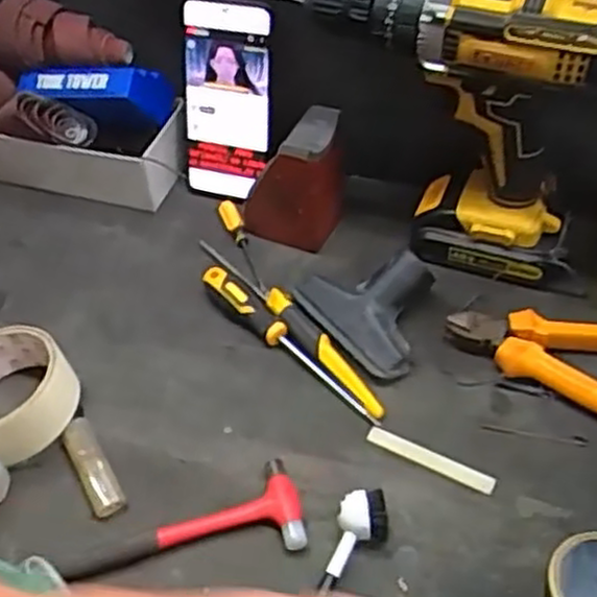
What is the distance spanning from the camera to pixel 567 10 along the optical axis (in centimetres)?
44.0

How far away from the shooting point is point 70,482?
19.47 inches

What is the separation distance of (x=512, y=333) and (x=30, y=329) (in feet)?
1.055

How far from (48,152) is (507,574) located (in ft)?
1.546

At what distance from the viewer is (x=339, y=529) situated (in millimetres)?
458

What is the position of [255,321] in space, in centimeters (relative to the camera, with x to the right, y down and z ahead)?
(-3.1, 1.7, 55.6)

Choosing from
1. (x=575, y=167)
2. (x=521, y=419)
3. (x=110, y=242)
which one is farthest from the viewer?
(x=110, y=242)

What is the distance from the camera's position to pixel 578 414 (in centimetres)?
49.8

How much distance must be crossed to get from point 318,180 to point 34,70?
262 millimetres

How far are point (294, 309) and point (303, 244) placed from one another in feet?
0.251

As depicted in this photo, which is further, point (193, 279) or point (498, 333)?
point (193, 279)

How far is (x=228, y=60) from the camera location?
1.949 feet

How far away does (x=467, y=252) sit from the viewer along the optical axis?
57.6 centimetres

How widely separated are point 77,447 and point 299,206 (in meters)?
0.229

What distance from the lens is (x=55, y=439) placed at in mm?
504

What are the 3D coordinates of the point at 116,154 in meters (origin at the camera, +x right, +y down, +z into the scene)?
(-0.146, -0.115, 0.622)

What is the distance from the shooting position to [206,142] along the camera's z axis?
0.641 metres

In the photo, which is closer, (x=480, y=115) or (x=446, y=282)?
(x=480, y=115)

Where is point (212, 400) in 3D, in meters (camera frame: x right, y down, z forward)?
(-0.058, 0.068, 0.529)

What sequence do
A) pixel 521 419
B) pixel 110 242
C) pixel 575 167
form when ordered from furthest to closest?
pixel 110 242 > pixel 575 167 > pixel 521 419

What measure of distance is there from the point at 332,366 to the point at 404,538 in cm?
12.3

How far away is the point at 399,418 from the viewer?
50.5 centimetres
